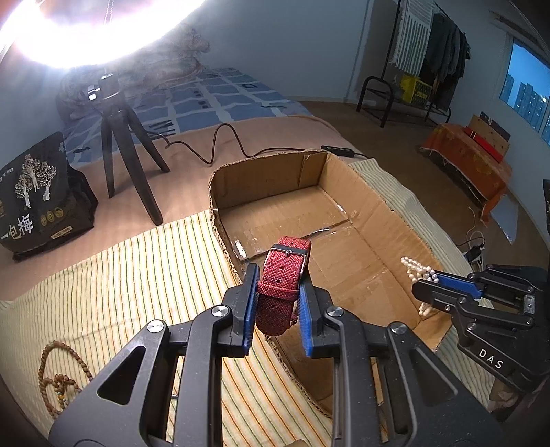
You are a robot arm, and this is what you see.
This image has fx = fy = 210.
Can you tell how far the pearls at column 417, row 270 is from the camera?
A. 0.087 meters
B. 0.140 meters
B
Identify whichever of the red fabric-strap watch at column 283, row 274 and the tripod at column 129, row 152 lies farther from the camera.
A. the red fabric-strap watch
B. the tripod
B
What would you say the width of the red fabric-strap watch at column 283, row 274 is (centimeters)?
2.0 centimeters
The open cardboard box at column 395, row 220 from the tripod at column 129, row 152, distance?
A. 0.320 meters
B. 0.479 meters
A
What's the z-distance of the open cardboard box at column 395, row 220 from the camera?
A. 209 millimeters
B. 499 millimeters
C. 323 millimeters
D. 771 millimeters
A
